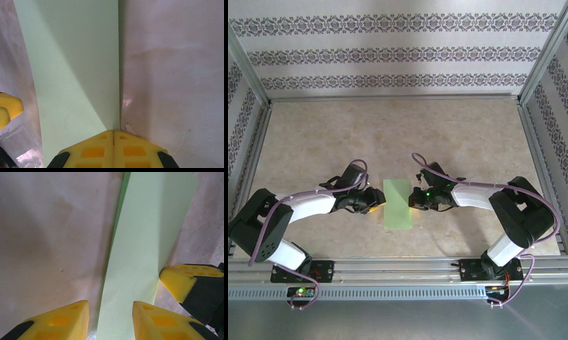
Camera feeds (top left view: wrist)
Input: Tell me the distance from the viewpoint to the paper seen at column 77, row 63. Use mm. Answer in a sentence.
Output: The paper seen at column 77, row 63 has a depth from the camera of 97 millimetres.
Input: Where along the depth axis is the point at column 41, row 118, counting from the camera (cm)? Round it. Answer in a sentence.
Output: The point at column 41, row 118 sits 15 centimetres from the camera.
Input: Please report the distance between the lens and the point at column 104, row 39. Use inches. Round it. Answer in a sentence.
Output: The depth of the point at column 104, row 39 is 3 inches.
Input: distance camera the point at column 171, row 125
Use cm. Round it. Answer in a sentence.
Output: The distance from the camera to the point at column 171, row 125 is 7 centimetres.
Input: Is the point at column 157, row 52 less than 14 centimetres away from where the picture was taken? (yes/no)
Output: yes
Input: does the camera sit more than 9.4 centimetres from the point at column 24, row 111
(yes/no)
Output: yes
